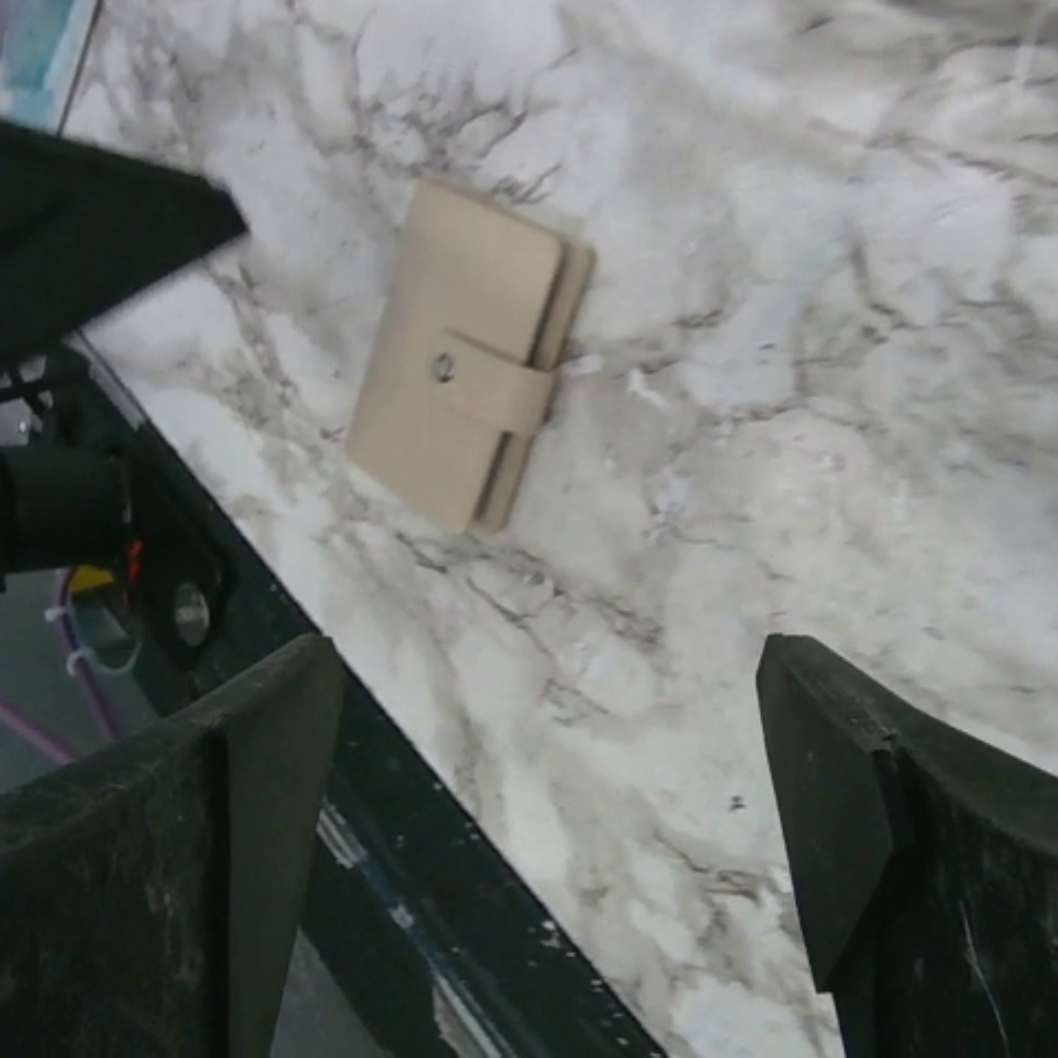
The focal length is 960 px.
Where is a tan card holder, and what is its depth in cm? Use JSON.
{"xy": [488, 270], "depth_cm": 31.5}
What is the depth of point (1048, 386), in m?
0.23
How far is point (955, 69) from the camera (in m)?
0.23
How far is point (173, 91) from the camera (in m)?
0.44
